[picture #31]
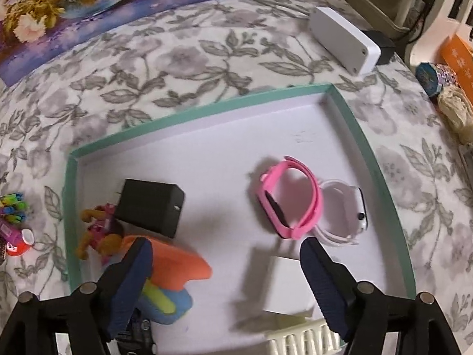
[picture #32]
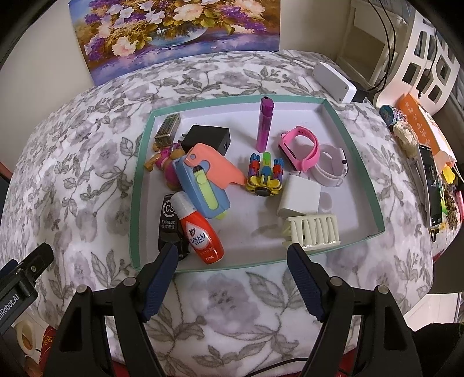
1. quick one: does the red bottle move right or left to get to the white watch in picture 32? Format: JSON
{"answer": "right"}
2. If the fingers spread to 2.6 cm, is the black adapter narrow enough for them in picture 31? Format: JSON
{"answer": false}
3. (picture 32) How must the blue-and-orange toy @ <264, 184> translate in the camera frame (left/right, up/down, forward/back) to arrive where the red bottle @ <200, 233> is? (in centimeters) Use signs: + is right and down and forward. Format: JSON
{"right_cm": -6.1, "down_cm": 4.6, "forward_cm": -1.4}
